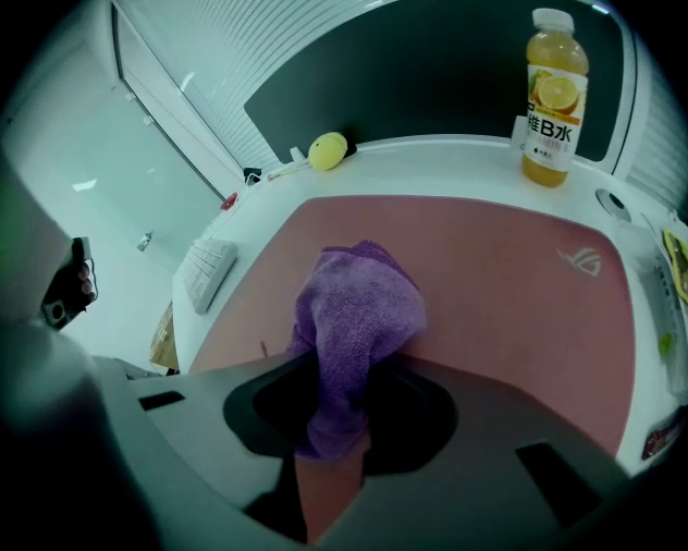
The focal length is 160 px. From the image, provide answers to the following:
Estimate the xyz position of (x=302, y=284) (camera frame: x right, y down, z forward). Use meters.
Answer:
(-0.044, 0.010, 0.171)

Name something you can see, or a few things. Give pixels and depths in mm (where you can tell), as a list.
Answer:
- bunched purple cloth (358, 321): 87 mm
- orange drink bottle (553, 94)

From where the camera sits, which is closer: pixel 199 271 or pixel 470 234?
pixel 470 234

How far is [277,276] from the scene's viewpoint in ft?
0.642

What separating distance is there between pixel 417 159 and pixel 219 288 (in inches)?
15.68

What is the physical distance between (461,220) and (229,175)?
210.7 centimetres

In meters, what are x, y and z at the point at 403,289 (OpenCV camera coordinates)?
(0.036, 0.008, 0.096)

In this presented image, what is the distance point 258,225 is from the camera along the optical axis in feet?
1.021

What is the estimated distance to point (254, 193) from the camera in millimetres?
495

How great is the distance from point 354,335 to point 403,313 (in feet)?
0.101

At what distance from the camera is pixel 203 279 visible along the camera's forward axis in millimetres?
246

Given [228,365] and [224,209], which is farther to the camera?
[224,209]

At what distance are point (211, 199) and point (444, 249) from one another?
73.81 inches

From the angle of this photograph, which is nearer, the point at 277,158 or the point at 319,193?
the point at 319,193

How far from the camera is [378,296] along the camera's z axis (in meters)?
0.093

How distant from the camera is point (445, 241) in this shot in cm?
12.9

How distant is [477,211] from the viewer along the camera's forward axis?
12.9cm

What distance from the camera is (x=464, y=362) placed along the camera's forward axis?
8.2 centimetres
